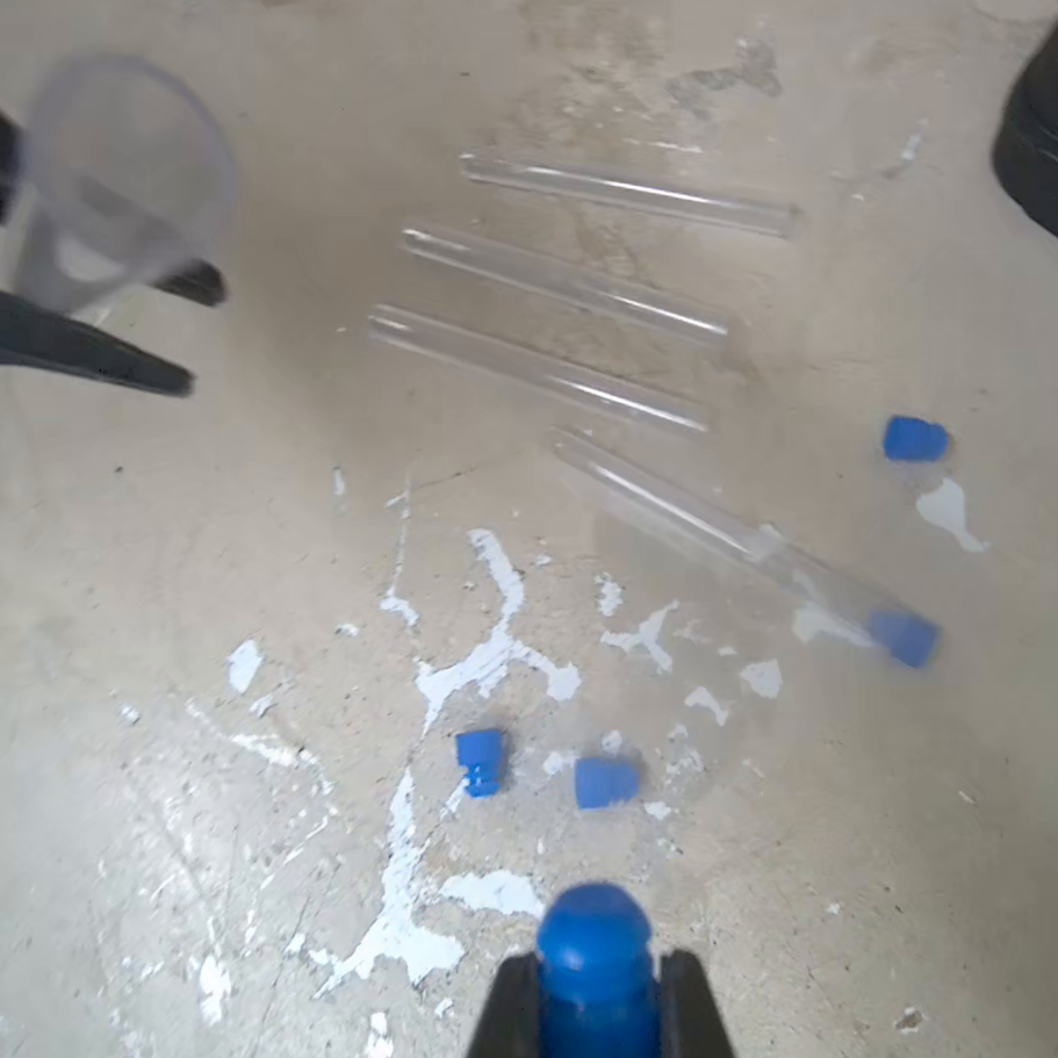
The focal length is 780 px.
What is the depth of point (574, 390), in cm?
32.4
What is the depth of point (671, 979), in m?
0.088
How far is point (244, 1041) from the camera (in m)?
0.253
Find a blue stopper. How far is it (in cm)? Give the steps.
Location: (595, 937)
Endpoints: (542, 1011), (657, 1008)
Span in pixels = √((657 - 542)² + (1011 - 1008)²) = 115 px
Physical span ≈ 1.3 cm
Depth = focal length · physical span / span in pixels = 780 · 1.3 / 115 = 8.8 cm
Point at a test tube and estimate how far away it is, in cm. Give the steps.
Location: (641, 193)
Endpoints: (460, 160), (794, 222)
Span in pixels = √((794 - 460)² + (222 - 160)²) = 340 px
Physical span ≈ 15.5 cm
Depth = focal length · physical span / span in pixels = 780 · 15.5 / 340 = 35.6 cm
